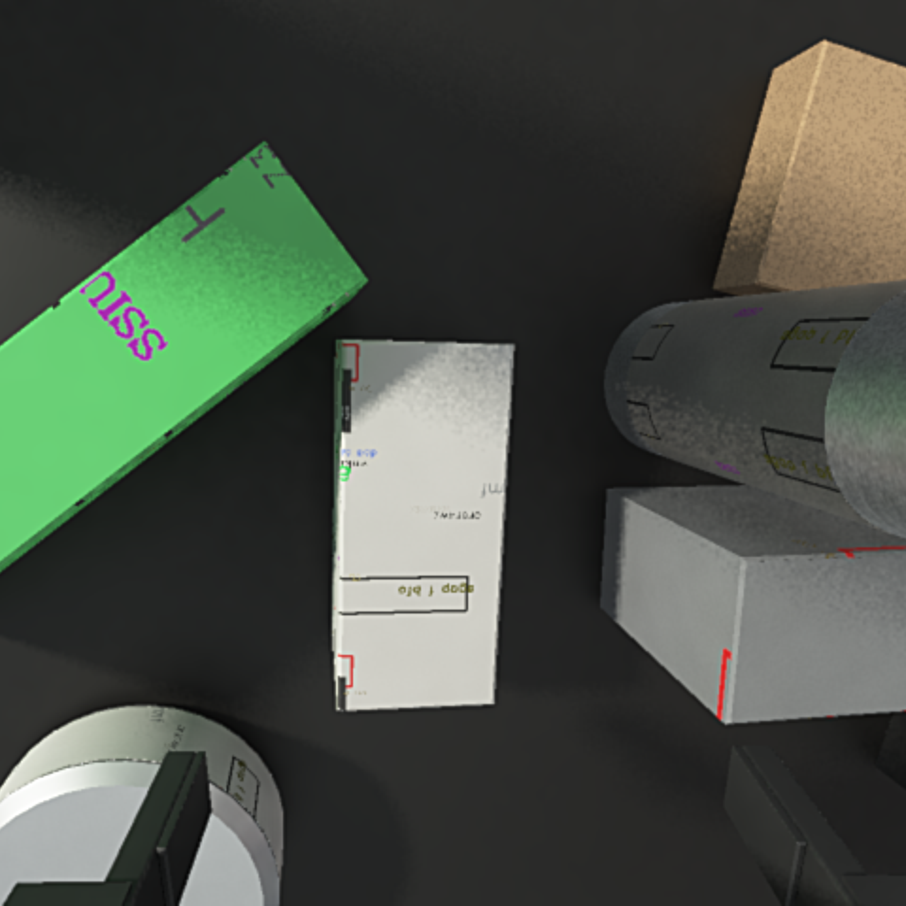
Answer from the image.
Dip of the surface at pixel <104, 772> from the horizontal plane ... 46°
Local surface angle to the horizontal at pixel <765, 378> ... 90°
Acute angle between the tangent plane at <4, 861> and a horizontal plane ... 0°
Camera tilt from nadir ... 15°
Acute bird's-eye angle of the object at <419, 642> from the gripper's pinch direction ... 88°
